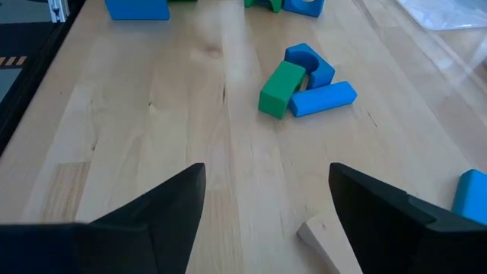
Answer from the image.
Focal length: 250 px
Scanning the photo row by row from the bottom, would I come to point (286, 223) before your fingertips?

Yes.

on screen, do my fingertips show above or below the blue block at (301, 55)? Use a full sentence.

The fingertips appear below the blue block at (301, 55) in the picture.

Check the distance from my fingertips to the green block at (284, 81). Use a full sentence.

From the fingertips, the distance to the green block at (284, 81) comes to 7in.

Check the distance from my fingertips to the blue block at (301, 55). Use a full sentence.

From the fingertips, the distance to the blue block at (301, 55) comes to 9in.

